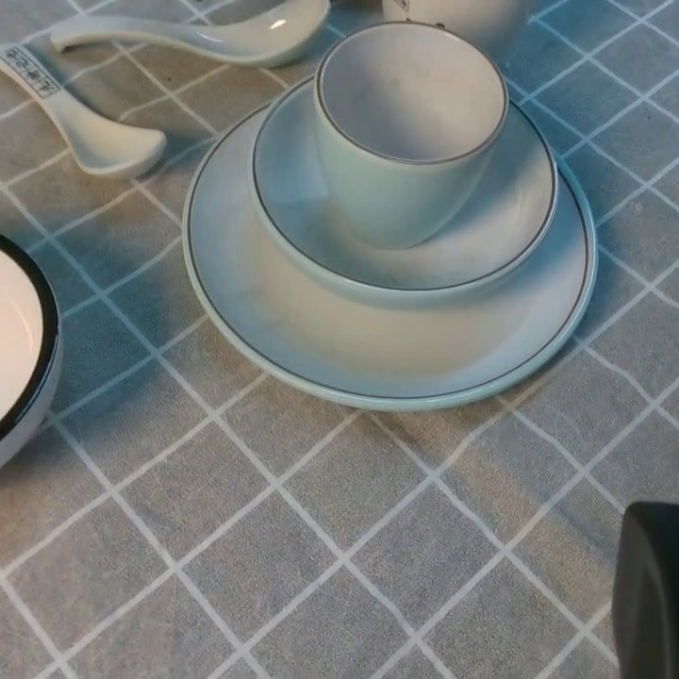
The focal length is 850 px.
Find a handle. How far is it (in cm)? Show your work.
Pixel: (85, 29)
Opposite edges: (50, 34), (183, 28)
Span in pixels = √((183 − 50)² + (34 − 28)²) = 133 px
True span ≈ 6.8 cm
Distance = focal length × true span ÷ span in pixels = 850 × 6.8 ÷ 133 = 43.5 cm
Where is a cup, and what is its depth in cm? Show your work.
Pixel: (412, 102)
Opposite edges: (314, 96), (483, 170)
Span in pixels = √((483 − 314)² + (170 − 96)²) = 184 px
True span ≈ 6.8 cm
Distance = focal length × true span ÷ span in pixels = 850 × 6.8 ÷ 184 = 31.4 cm
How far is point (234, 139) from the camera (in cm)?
39.4
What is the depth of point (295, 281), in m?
0.368
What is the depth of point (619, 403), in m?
0.359
